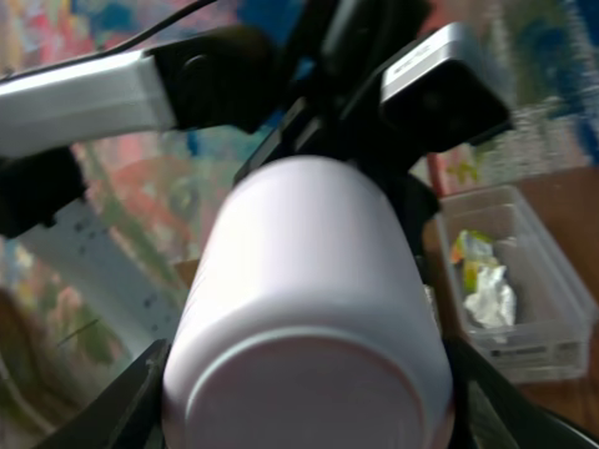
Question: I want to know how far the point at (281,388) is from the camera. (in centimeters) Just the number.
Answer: 7

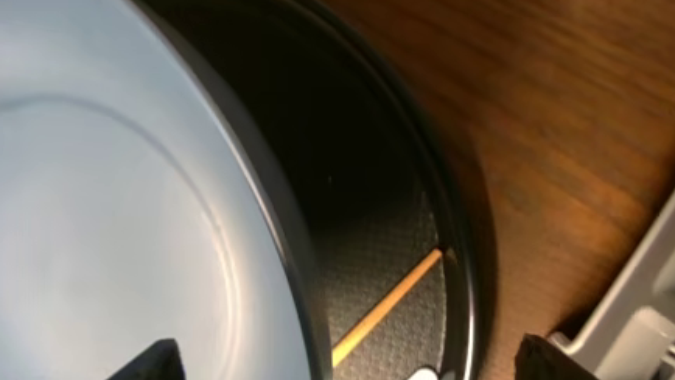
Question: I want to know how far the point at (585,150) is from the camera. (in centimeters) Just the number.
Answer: 23

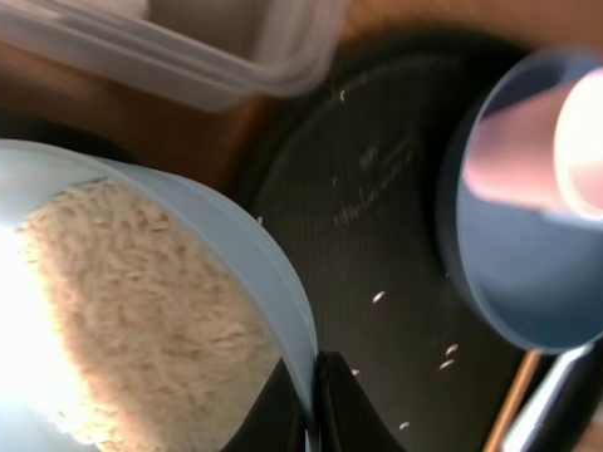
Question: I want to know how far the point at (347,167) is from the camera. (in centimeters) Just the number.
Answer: 26

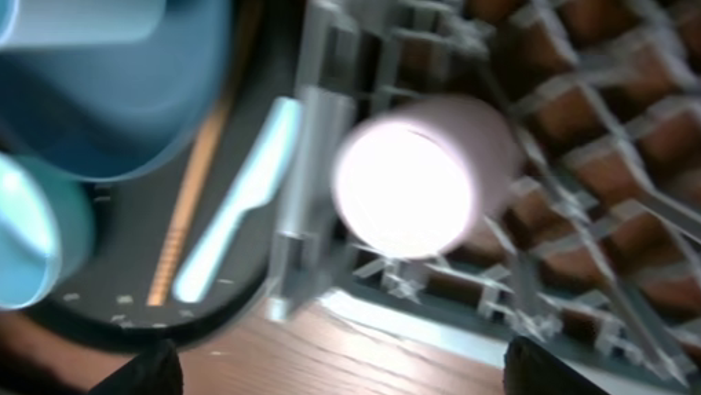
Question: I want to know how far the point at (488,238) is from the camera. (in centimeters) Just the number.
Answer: 27

